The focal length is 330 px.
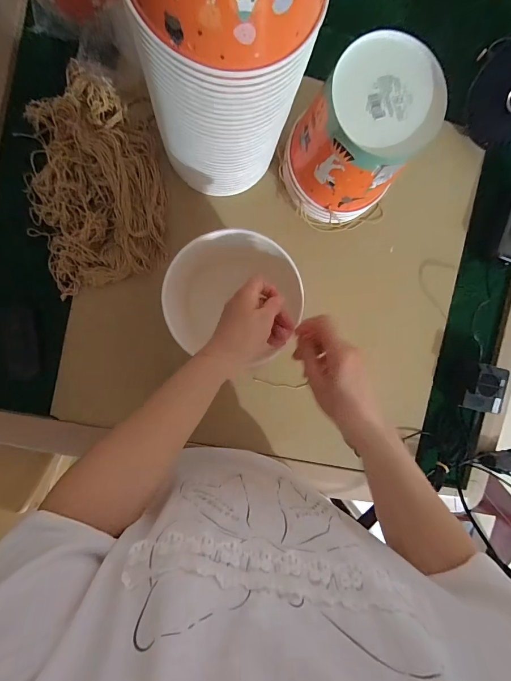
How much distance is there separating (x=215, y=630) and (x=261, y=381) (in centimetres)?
34.9

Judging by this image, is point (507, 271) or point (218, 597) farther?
point (507, 271)

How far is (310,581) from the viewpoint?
9.64 inches

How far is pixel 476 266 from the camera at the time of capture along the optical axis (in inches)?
21.69

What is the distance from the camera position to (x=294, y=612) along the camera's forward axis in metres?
0.220

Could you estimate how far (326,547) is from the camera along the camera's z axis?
0.908ft

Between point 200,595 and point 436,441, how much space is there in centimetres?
50.4

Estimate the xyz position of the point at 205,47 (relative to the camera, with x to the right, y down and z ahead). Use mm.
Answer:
(-36, -214, 243)

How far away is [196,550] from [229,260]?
0.987ft

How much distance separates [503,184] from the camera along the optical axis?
0.531 meters

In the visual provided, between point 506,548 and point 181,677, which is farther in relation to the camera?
point 506,548

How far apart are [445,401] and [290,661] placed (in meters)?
0.493

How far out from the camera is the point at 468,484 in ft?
1.931

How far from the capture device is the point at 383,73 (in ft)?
1.172

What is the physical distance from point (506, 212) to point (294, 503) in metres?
0.556

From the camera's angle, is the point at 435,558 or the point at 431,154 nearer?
the point at 435,558

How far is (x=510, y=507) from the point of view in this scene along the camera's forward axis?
0.982 m

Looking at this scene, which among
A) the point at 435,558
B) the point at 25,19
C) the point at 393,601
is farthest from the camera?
the point at 25,19

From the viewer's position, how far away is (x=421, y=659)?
0.199 m

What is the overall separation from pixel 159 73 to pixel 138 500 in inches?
15.72

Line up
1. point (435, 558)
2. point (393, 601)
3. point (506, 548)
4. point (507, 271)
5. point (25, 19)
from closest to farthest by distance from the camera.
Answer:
1. point (393, 601)
2. point (435, 558)
3. point (25, 19)
4. point (507, 271)
5. point (506, 548)

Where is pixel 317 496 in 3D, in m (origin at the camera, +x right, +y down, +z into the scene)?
(0.069, 0.172, 0.367)

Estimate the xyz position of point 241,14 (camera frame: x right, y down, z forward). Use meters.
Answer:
(-0.009, -0.212, 0.216)
